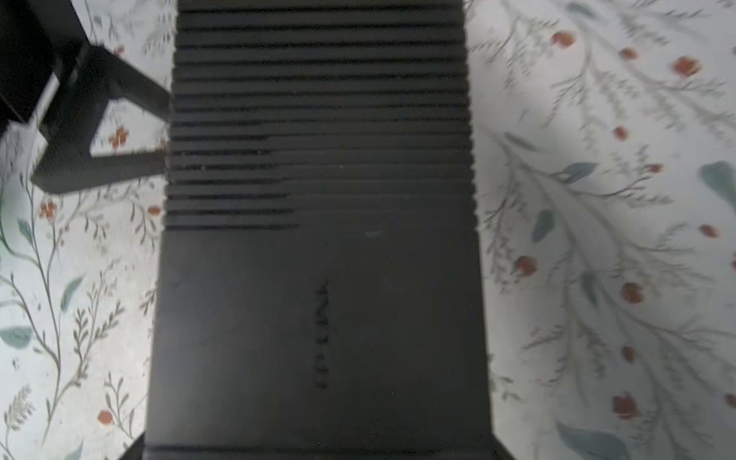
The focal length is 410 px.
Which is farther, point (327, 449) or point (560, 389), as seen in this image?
point (560, 389)

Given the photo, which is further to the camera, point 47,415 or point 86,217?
point 86,217

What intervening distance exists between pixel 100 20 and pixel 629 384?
50.8 cm

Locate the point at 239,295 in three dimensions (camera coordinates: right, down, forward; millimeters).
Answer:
(-23, 11, 72)

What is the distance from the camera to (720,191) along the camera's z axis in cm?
26.2

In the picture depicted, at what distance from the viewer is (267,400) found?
70 millimetres

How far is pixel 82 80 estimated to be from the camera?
0.170 meters

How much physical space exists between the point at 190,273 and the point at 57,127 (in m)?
0.142

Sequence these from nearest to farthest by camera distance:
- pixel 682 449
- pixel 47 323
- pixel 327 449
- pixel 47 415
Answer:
1. pixel 327 449
2. pixel 682 449
3. pixel 47 415
4. pixel 47 323

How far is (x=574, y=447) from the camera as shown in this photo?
221 millimetres

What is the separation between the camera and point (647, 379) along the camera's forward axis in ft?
0.752

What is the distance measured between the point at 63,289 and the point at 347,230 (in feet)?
0.980

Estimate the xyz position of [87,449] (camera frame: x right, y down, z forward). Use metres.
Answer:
(-0.171, 0.125, 0.236)

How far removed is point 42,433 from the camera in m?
0.242

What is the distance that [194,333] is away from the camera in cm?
7.0

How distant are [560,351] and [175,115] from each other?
0.744 feet

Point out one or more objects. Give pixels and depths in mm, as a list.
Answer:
- switch (319, 273): 74 mm

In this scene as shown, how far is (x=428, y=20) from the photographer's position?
8.3 cm
